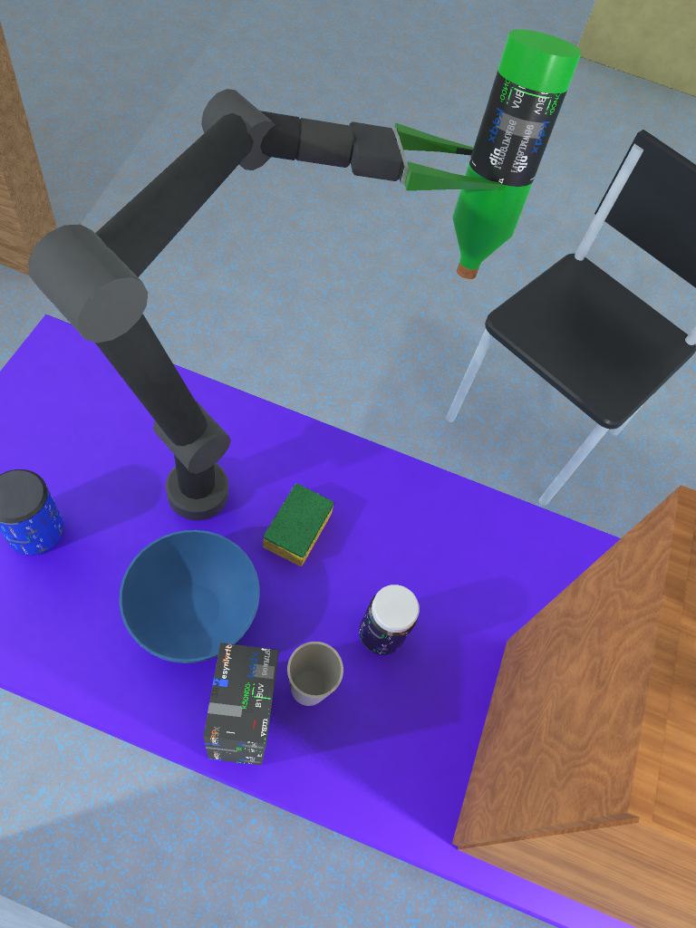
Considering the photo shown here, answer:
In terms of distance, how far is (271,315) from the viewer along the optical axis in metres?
2.417

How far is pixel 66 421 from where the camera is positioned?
42.88 inches

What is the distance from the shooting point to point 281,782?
0.888m

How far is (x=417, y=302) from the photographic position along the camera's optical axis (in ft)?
8.299

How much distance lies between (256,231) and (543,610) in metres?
2.049

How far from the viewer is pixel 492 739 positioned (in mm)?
885

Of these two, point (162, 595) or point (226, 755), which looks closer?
point (226, 755)

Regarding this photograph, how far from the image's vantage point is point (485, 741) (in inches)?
35.97

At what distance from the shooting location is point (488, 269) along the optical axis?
2.650m

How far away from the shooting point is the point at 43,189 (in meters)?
2.219

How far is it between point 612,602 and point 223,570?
1.696 ft

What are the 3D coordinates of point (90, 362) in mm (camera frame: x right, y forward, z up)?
(-399, 1146, 158)

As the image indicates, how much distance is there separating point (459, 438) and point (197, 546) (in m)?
1.420

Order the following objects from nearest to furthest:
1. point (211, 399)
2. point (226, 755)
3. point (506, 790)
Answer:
point (506, 790) → point (226, 755) → point (211, 399)

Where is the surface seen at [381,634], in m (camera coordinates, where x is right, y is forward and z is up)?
(0.042, 0.906, -0.209)

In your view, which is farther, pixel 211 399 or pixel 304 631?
pixel 211 399

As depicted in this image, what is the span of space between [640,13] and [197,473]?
328.3cm
